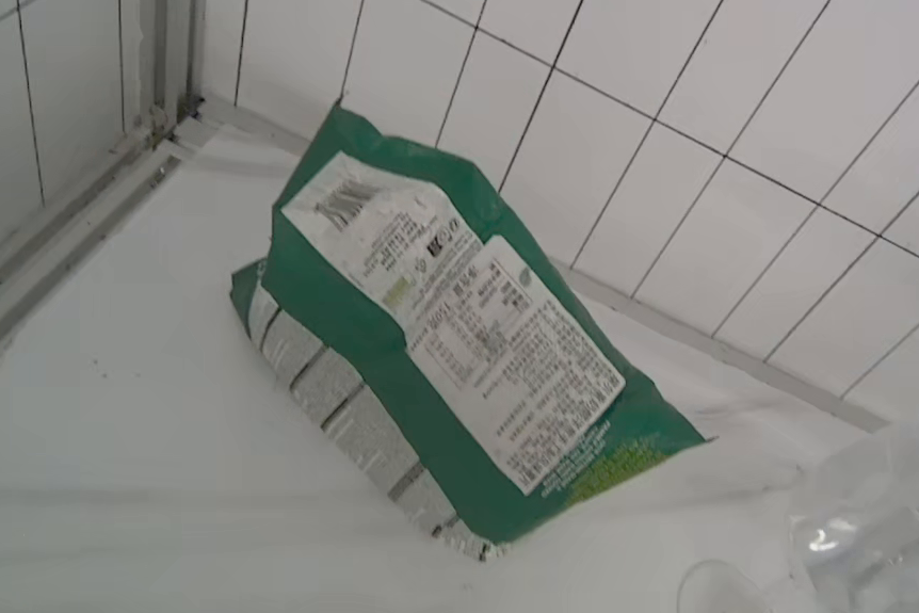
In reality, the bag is one hundred ninety-eight millimetres wide.
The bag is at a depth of three hundred forty-seven millimetres.
